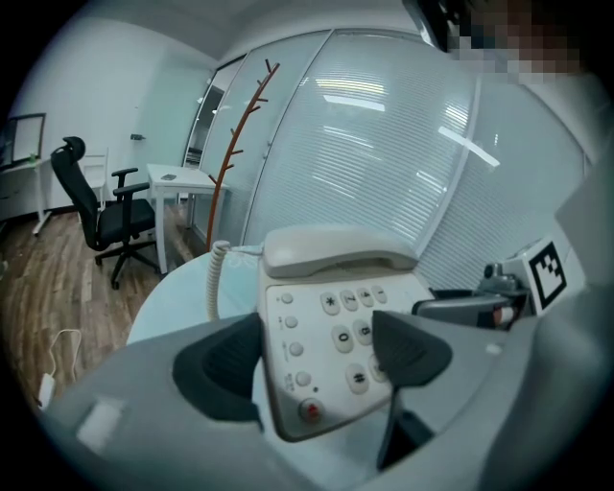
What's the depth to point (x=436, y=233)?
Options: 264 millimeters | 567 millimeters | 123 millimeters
567 millimeters
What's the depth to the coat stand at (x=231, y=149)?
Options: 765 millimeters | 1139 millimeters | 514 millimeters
765 millimeters
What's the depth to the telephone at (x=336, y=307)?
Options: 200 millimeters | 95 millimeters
95 millimeters
